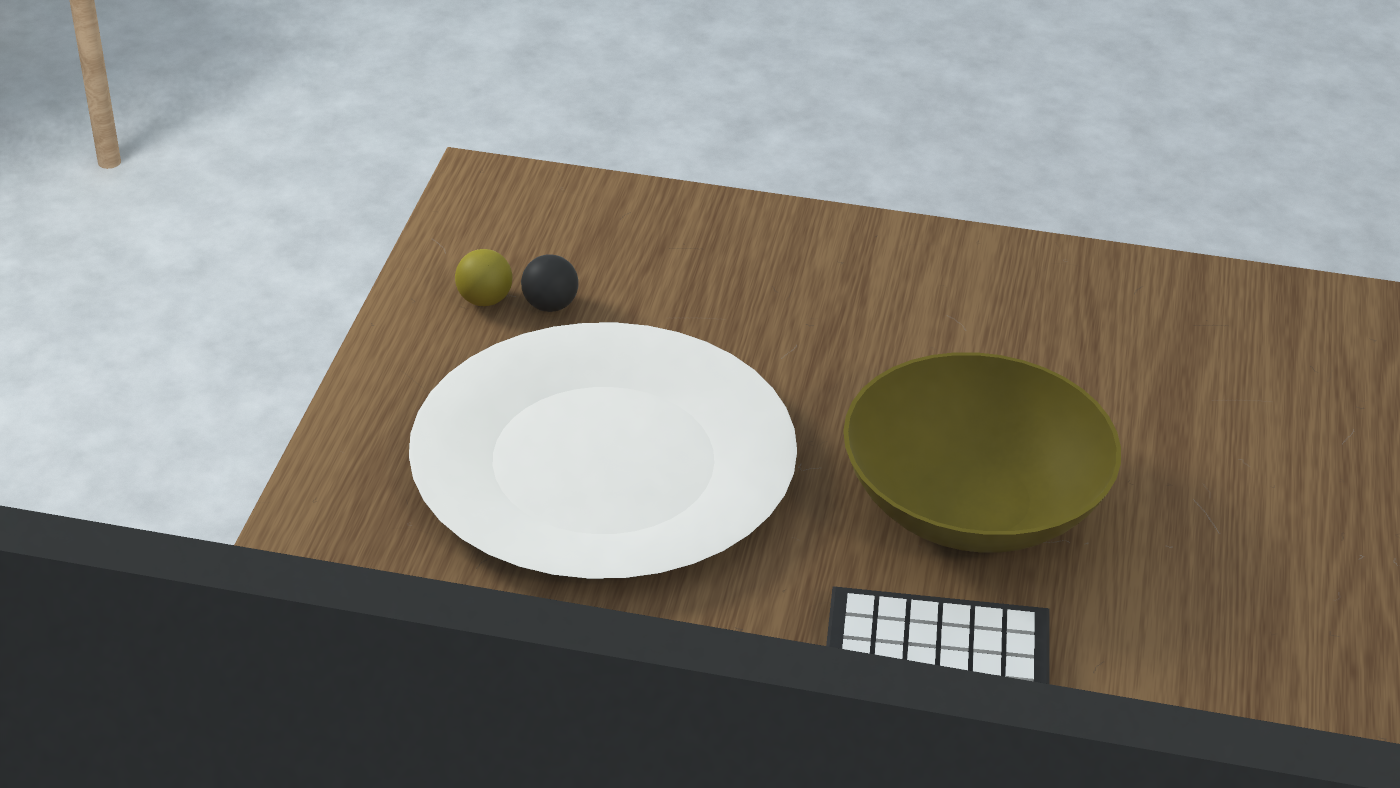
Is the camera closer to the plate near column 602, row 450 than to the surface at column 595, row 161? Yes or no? Yes
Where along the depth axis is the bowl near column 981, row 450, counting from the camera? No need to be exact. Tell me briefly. That's 1.5 meters.
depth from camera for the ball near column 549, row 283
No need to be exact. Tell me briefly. That's 1.6 meters.
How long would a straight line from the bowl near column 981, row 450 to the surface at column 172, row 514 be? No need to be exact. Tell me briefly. roughly 1.1 meters
